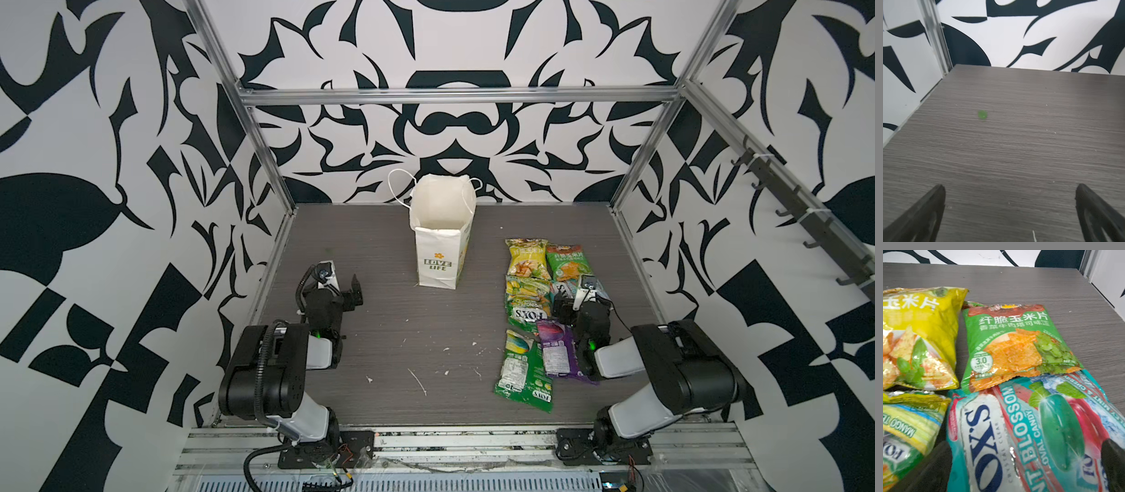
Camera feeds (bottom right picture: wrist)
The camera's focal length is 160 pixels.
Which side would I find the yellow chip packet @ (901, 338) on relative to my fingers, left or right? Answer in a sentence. To line up with the yellow chip packet @ (901, 338), the gripper must shift left.
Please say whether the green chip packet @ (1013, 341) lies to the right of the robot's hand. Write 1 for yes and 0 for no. 0
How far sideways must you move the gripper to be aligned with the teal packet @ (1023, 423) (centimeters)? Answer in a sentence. The horizontal offset in the image from the tool tip to the teal packet @ (1023, 423) is 0.2 cm left.
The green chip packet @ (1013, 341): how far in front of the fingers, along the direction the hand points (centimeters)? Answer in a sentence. The remaining forward travel before the fingers are even with the green chip packet @ (1013, 341) is 9.8 cm.
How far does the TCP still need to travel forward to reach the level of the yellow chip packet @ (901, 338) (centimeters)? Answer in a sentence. Depth-wise, along the approach, the yellow chip packet @ (901, 338) lies in front of the fingers by 8.8 cm.
